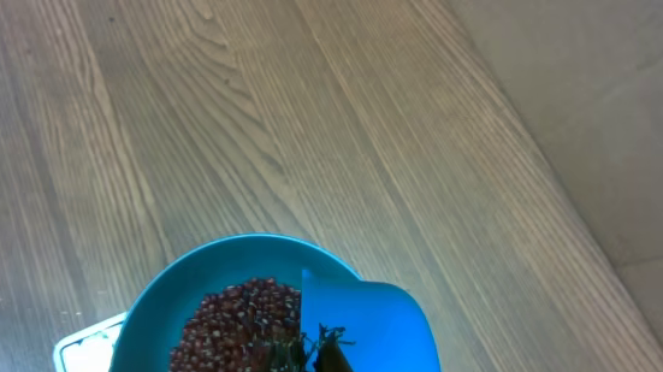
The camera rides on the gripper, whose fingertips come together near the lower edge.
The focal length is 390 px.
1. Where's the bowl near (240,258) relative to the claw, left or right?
Left.
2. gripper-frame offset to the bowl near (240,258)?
5.2 cm left, 6.4 cm down and 15.5 cm forward.
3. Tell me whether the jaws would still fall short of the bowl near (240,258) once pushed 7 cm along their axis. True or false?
True.
